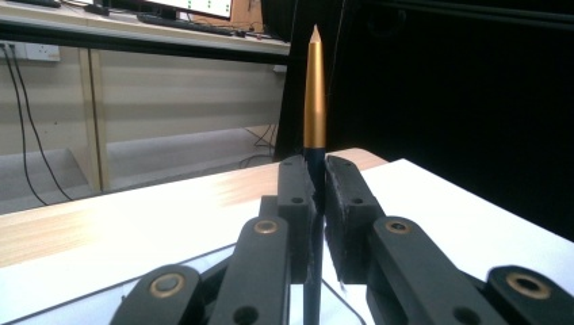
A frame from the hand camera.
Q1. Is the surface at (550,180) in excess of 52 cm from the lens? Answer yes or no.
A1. yes

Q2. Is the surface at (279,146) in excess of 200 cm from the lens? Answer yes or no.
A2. no

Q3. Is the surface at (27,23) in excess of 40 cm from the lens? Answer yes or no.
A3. yes

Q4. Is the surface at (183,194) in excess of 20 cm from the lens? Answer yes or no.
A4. yes

